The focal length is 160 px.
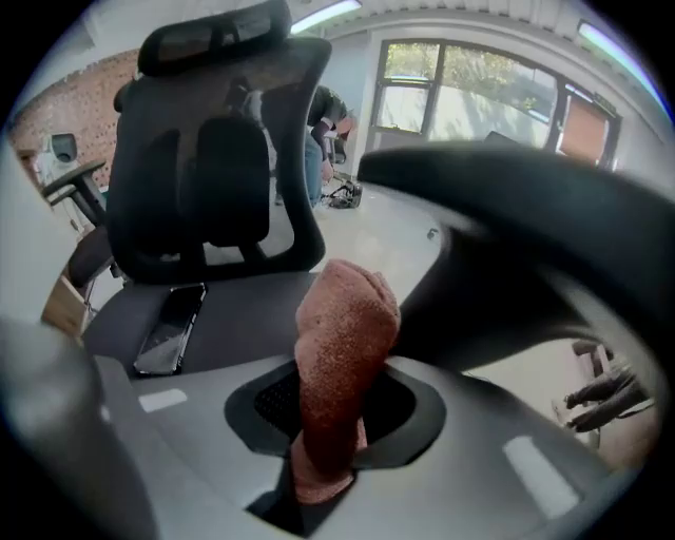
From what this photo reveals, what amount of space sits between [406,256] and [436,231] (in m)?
0.590

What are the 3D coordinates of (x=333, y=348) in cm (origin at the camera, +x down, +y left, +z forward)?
(3.3, 0.2, 6.5)

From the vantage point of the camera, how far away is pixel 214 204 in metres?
0.220

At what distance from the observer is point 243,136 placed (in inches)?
7.69

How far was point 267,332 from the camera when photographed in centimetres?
17.6

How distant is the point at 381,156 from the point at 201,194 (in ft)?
0.988

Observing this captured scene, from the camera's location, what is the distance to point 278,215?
0.253 metres

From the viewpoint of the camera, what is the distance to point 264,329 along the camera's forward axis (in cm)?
17.9

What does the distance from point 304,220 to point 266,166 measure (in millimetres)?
113

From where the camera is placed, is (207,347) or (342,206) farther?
(342,206)

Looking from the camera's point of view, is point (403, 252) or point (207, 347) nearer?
point (207, 347)

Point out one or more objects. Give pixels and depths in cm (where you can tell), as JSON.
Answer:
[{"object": "cloth", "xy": [343, 338], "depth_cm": 6.6}, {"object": "armrest", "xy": [526, 212]}]

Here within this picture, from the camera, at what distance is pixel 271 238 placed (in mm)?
271

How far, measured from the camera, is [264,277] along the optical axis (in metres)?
0.263

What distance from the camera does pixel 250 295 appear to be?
225 millimetres

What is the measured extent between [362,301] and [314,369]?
37mm

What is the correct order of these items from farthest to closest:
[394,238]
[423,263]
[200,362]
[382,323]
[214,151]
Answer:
[394,238] → [423,263] → [214,151] → [200,362] → [382,323]

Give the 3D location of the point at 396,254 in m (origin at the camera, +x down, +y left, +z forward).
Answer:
(-0.122, -0.418, 1.130)
